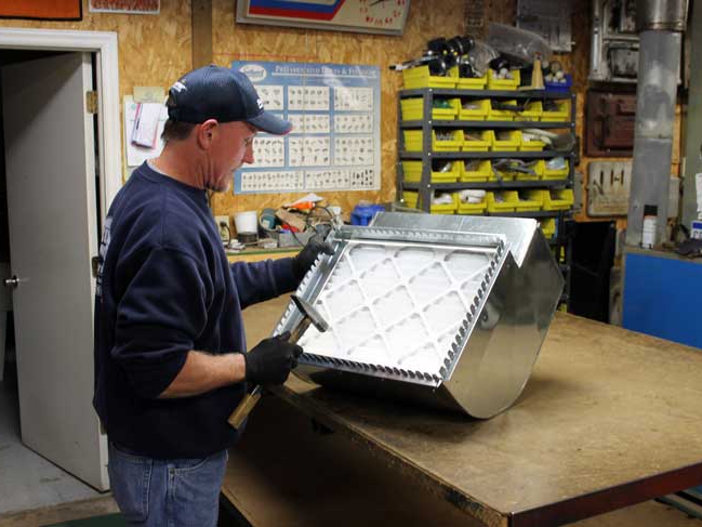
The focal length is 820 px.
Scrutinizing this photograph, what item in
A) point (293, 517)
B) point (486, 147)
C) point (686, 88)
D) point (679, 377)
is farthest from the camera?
point (686, 88)

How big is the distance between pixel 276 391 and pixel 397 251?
0.44 metres

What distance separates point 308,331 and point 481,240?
433 millimetres

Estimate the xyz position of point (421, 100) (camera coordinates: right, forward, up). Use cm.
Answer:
(34, 395, 79)

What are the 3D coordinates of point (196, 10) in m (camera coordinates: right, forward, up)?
(-0.68, 3.58, 1.11)

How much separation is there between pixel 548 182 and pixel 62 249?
2.44m

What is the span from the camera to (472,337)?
1.56 metres

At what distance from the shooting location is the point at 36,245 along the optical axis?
375 cm

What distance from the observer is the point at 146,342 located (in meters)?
1.46

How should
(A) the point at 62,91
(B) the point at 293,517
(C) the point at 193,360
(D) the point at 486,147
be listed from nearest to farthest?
(C) the point at 193,360, (B) the point at 293,517, (A) the point at 62,91, (D) the point at 486,147

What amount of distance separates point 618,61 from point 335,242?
3.20 metres

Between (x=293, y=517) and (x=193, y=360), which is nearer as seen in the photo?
(x=193, y=360)

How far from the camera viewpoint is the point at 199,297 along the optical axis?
1499mm

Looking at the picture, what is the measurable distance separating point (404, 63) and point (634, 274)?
1516mm

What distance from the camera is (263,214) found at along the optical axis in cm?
378

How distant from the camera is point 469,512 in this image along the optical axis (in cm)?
132

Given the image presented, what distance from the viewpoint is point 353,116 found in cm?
403

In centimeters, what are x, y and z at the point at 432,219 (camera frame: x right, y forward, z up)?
(19, 194, 11)

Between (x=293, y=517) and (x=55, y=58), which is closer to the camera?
(x=293, y=517)

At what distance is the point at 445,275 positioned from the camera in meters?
1.76

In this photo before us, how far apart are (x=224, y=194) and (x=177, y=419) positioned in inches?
87.4

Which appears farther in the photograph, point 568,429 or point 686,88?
point 686,88

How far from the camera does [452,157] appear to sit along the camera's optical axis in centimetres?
404
